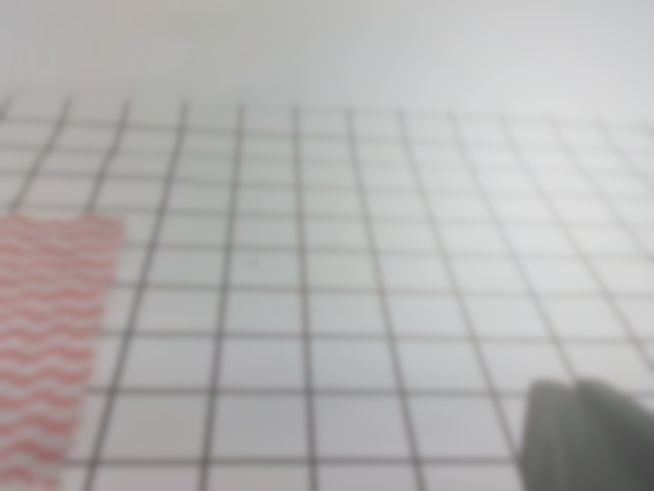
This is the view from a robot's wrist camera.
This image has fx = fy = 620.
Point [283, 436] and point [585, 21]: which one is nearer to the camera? point [283, 436]
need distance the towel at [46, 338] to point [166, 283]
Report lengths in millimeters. around 76 mm
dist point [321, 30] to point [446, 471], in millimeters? around 411 mm
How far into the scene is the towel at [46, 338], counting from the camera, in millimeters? around 341 mm
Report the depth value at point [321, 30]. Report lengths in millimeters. around 568 mm
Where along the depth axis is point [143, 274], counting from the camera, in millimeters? around 391 mm
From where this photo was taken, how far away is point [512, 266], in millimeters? around 453 mm
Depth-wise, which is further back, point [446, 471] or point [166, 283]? point [166, 283]
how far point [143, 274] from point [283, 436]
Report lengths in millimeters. around 144 mm
